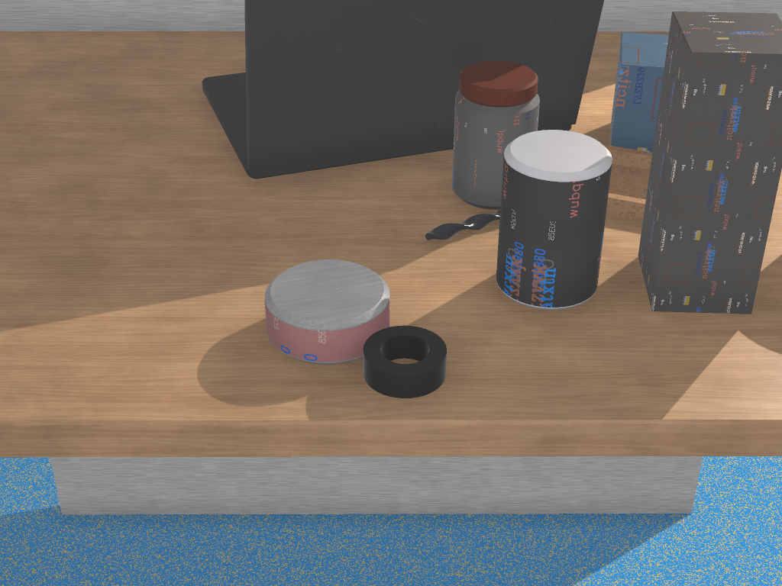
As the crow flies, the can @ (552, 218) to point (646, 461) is 95 centimeters.
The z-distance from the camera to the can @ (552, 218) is 79 centimeters.
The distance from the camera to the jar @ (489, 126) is 91 centimeters.
